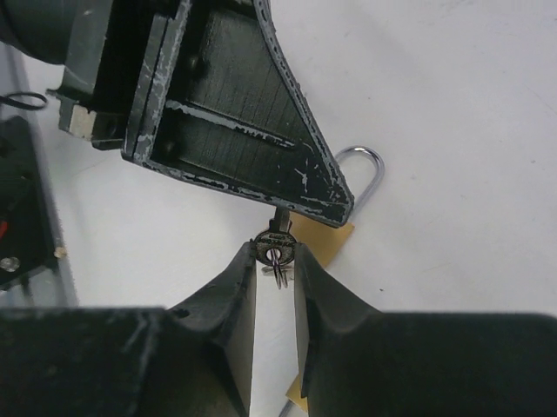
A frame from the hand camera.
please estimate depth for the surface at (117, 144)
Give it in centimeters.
~12.4 cm.
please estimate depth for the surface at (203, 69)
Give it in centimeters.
~12.1 cm.
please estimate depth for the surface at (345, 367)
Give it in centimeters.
~5.3 cm.
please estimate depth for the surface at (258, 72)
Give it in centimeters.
~12.2 cm.
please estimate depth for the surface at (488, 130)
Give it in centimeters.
~29.6 cm.
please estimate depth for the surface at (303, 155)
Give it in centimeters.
~13.0 cm.
